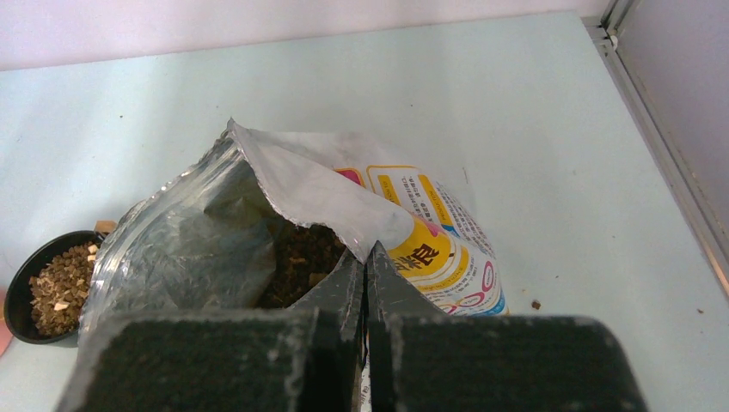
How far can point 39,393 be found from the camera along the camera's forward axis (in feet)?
1.321

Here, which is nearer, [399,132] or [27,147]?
[399,132]

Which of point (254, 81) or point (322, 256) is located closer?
point (322, 256)

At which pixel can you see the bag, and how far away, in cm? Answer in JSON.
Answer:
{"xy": [430, 249], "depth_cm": 16.9}

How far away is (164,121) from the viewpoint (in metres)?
0.588

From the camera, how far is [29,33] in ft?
2.058

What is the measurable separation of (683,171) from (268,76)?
62.3 centimetres

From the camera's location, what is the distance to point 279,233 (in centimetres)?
30.7

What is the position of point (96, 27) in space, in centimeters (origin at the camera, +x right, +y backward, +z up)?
(-46.0, -62.1, 30.7)

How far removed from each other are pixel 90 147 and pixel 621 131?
79.0cm

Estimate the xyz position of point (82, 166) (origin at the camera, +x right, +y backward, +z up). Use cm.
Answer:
(-43.5, -55.7, 6.2)

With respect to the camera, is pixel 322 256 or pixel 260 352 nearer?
pixel 260 352

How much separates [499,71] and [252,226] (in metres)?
0.484

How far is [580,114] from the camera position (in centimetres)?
52.8

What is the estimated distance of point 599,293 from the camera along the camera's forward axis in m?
0.407

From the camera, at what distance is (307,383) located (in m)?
0.033

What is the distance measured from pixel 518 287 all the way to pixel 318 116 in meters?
0.369

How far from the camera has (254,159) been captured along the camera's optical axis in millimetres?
178
